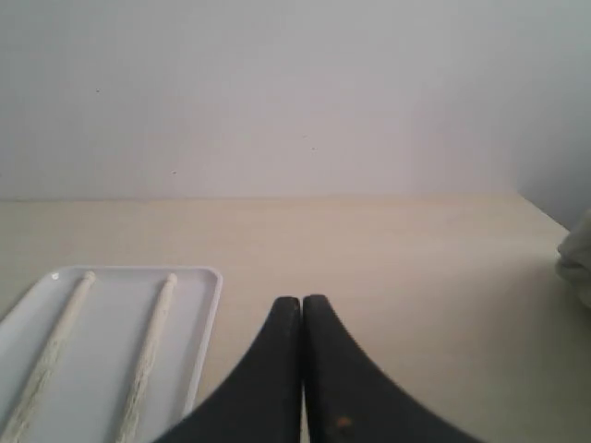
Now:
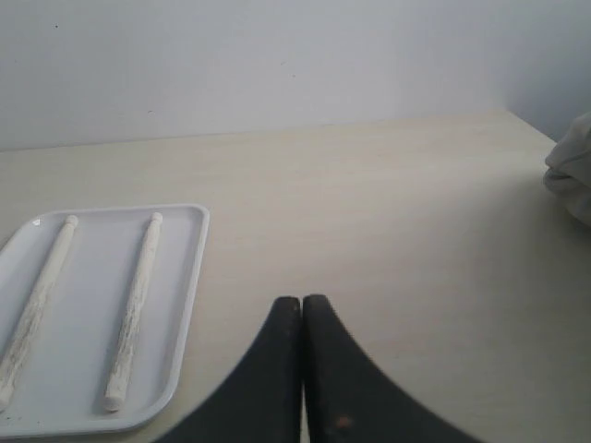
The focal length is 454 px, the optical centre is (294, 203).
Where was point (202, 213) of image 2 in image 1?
[216, 277]
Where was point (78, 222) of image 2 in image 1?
[95, 279]
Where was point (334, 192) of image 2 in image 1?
[347, 264]
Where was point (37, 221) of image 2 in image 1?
[55, 275]
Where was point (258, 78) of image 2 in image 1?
[278, 149]
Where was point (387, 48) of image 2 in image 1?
[403, 128]
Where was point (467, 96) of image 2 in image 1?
[479, 177]
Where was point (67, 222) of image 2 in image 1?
[85, 278]
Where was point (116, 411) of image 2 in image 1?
out of view
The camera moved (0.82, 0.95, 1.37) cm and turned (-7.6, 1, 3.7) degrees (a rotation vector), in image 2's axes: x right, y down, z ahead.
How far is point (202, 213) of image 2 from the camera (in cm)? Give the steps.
Same point in image 1: (216, 277)
Lens distortion: small
Without the rotation = (216, 277) rotated by (7.6, -1, -3.7) degrees = (212, 221)
Parallax in x = 212 - 202 = 10 px
Pixels from centre = 212 - 294 = -82 px
Depth = (focal length * move right - pixels from centre * move ahead) / parallax = (454 * 0.82 - (-82) * 1.37) / 10 = (372.28 - (-112.34)) / 10 = 484.62 / 10 = 48.5 cm
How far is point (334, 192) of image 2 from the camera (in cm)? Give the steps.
Same point in image 1: (347, 264)
Lens distortion: small
Without the rotation = (347, 264) rotated by (7.6, -1, -3.7) degrees = (340, 200)
Parallax in y = 200 - 192 = 8 px, too small to triangulate
Depth: about 52.7 cm
